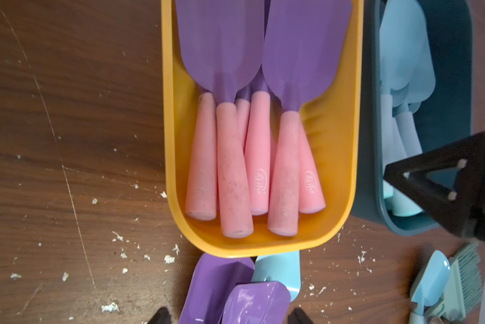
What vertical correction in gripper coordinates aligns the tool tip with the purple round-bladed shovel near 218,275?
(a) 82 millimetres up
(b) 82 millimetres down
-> b
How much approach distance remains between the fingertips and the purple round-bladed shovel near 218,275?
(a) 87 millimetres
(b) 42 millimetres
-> a
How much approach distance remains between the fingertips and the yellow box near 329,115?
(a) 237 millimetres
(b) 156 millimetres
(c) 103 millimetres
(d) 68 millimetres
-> b
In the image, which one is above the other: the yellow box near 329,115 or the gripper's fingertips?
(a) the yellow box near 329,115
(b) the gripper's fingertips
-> a
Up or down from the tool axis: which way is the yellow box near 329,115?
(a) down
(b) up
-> b
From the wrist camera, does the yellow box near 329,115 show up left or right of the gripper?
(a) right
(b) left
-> a
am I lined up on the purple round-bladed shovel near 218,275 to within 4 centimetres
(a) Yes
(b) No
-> b
